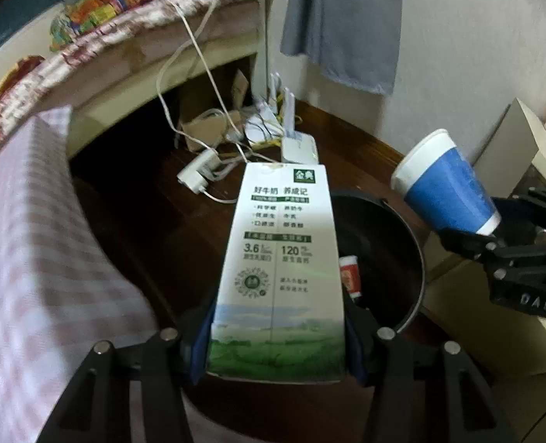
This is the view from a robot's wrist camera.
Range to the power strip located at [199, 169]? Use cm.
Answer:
roughly 65.0 centimeters
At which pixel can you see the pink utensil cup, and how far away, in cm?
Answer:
no pink utensil cup in view
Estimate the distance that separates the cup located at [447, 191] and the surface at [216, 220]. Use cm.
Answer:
roughly 56.3 centimeters
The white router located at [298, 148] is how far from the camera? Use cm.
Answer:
roughly 70.0 centimeters
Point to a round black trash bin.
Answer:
[410, 235]
